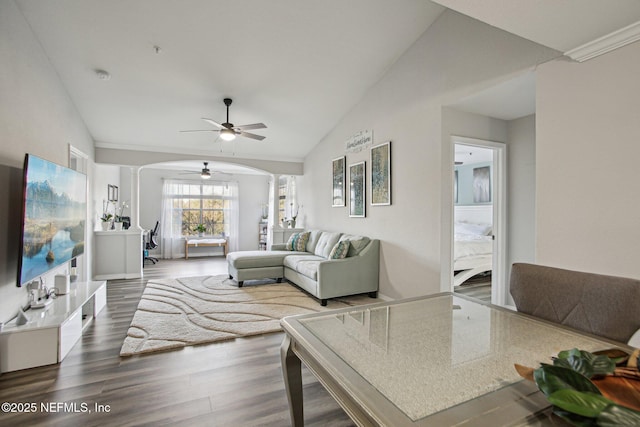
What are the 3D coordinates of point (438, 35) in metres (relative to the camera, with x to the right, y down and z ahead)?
(1.29, -1.94, 3.34)

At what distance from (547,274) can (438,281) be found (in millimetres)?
1847

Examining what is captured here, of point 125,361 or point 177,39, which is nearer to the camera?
point 125,361

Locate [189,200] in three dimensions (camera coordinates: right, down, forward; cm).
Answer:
(-370, -37, 867)

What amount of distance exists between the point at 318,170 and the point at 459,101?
3.38m

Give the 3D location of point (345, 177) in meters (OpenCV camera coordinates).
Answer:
(0.42, -0.60, 5.08)

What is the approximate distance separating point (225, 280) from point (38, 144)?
3.14 meters

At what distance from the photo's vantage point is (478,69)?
2.91 meters

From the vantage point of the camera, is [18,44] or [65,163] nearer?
[18,44]

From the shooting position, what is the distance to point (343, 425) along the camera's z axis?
1.73 meters

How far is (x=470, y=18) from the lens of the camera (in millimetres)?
2955

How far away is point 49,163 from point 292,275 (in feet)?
10.6

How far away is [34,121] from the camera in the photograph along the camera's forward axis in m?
2.94

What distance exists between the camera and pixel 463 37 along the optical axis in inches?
120

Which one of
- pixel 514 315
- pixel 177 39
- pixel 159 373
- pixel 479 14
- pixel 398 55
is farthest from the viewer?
pixel 398 55

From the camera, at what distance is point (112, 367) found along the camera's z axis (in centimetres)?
237

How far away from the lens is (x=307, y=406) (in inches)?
74.8

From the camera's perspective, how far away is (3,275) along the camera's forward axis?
7.97 ft

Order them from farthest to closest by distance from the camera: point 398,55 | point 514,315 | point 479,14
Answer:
point 398,55 → point 479,14 → point 514,315

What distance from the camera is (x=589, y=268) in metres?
2.09

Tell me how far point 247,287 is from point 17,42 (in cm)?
373

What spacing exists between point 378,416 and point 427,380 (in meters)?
0.23

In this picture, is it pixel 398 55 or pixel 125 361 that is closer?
pixel 125 361
